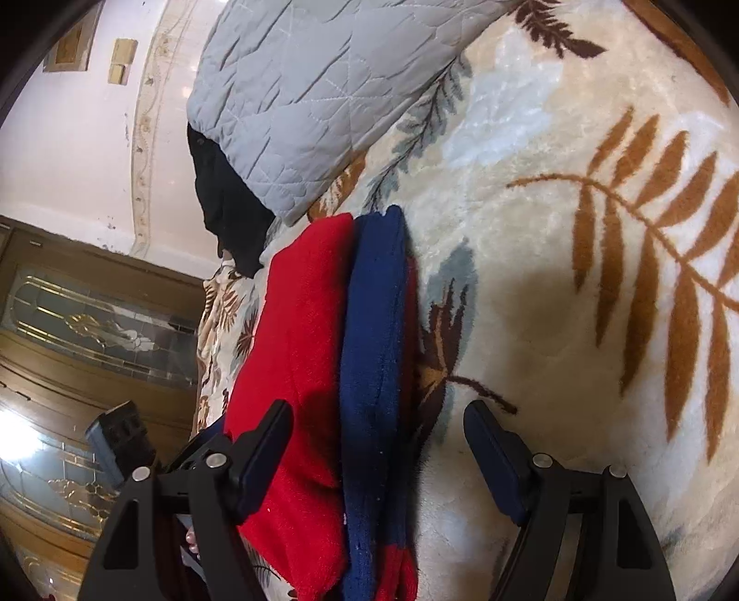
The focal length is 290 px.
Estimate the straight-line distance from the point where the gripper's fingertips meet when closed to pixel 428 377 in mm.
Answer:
31

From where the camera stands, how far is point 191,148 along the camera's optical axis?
0.551 metres

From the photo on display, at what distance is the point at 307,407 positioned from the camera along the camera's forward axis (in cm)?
13.0

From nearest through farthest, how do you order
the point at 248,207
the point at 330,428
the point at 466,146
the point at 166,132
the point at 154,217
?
the point at 330,428 → the point at 466,146 → the point at 248,207 → the point at 166,132 → the point at 154,217

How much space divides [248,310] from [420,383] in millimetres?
431

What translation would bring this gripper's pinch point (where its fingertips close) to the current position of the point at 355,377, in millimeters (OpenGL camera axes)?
(-10, 12, -1)

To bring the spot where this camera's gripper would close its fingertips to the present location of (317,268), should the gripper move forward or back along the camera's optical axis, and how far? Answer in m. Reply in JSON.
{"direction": "forward", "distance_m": 0.034}

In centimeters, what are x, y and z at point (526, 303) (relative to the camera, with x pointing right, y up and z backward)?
(6.3, 0.9, -10.5)

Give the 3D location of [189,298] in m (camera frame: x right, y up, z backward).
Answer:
(-0.971, 0.142, -1.256)

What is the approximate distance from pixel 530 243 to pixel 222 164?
563mm

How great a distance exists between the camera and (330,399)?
132 mm

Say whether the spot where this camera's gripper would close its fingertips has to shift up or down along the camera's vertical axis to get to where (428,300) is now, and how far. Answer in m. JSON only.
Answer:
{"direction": "up", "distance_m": 0.051}

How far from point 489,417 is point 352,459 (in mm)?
62

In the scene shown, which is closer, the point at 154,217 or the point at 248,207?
the point at 248,207

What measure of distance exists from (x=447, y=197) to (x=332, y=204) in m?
0.182

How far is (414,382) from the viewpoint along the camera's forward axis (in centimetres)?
14.9

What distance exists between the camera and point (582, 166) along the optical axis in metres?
0.085

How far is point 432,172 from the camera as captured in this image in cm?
17.1

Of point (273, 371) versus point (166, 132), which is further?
point (166, 132)

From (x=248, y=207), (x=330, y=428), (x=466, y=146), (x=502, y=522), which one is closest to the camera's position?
(x=502, y=522)

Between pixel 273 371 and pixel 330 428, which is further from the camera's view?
pixel 273 371

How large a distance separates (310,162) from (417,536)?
1.072 ft

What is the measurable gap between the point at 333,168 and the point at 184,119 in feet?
2.419

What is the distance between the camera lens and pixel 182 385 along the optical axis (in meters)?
1.138

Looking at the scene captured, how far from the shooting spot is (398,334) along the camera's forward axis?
0.133 m

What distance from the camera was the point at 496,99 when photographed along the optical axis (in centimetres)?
12.6

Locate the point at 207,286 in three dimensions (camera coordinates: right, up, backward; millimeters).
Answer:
(-570, 135, -839)
